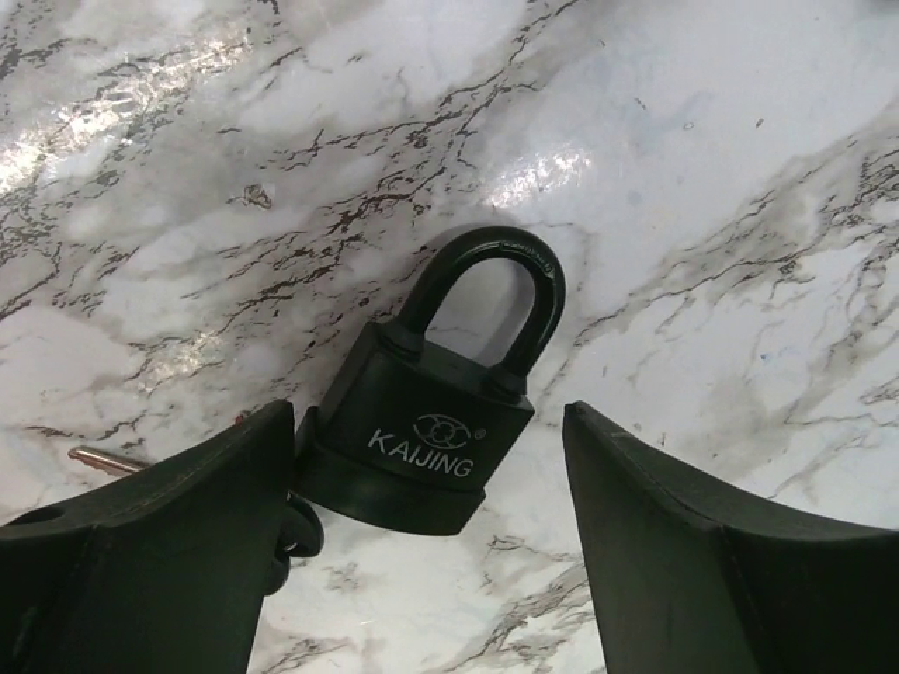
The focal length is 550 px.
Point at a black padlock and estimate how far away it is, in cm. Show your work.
Pixel: (413, 427)
Edge pixels: (358, 518), (526, 232)
Size in pixels = sqrt((526 - 358)^2 + (518 - 232)^2) = 332 px
Physical size ≈ 8.9 cm
Distance from the camera = focal length * physical size / size in pixels = 550 * 8.9 / 332 = 14.7 cm
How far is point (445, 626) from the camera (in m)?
0.229
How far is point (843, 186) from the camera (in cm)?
16.3
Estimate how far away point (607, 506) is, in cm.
10.7
